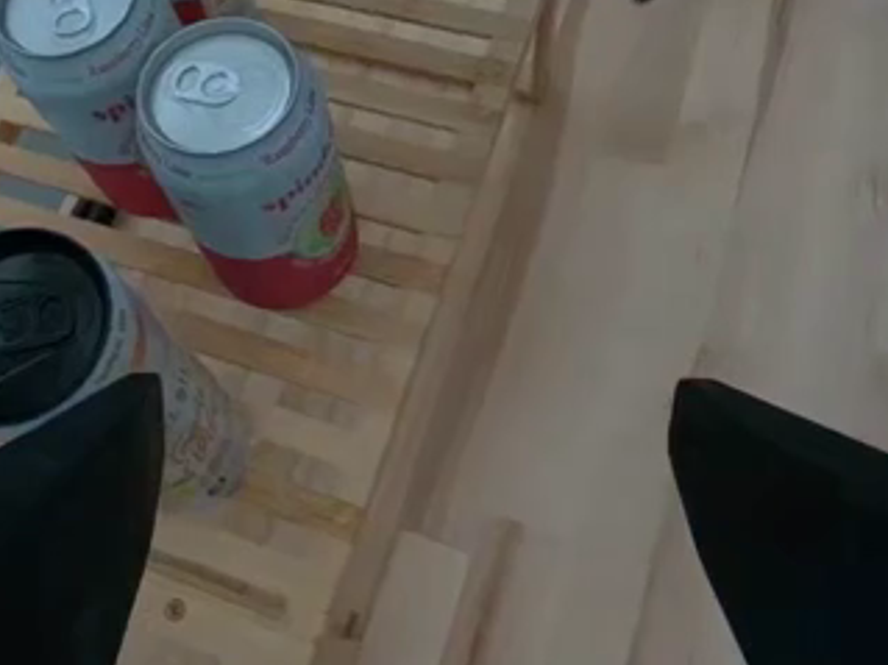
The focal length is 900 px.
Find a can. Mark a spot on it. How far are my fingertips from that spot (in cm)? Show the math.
Where the fingertips would meet: at (440, 430), depth ≈ 11.0 cm
Can: at (235, 123), depth ≈ 28.6 cm
Ahead = object depth − fingertip depth = 28.6 − 11.0 = 17.6 cm
Right of the fingertips ≈ -4.9 cm
Down from the fingertips ≈ -6.6 cm
Distance = √(ahead² + right² + down²) = √(17.6² + (-4.9)² + (-6.6)²) = 19.4 cm
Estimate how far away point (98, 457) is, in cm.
8.3
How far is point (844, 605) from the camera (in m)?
0.08
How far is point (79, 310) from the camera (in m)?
0.23
